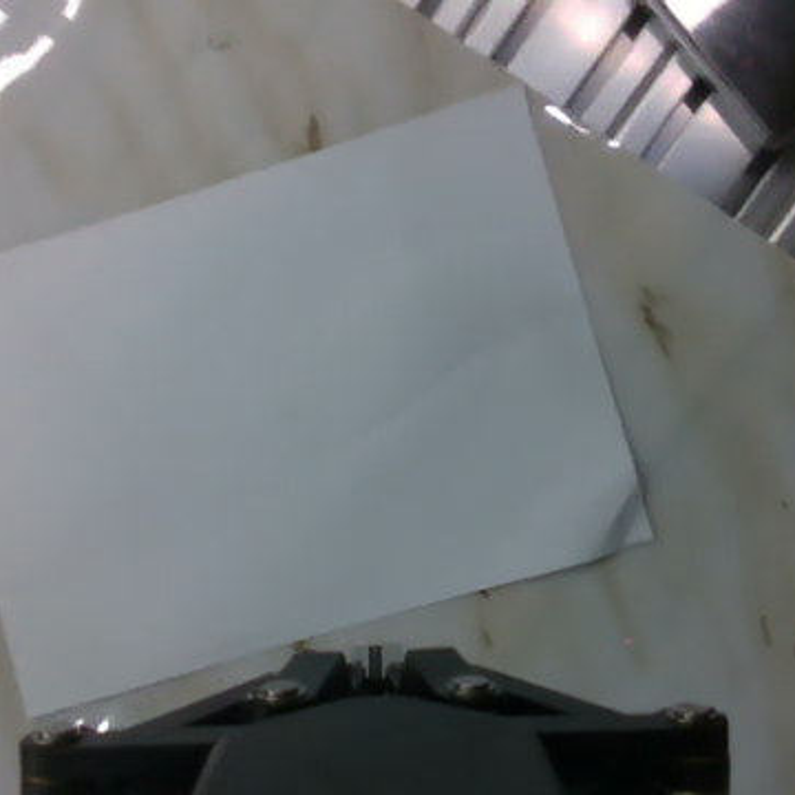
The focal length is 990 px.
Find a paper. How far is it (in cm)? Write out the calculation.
Pixel: (285, 427)
Edge pixels: (212, 189), (341, 625)
Size in the image = sqrt((341 - 212)**2 + (625 - 189)**2) = 455 px
Real size ~ 20.6 cm
Distance = focal length * real size / size in the image = 990 * 20.6 / 455 = 44.8 cm
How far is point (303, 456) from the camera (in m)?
0.452
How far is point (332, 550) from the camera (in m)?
0.451
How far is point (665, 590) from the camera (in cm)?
43.8
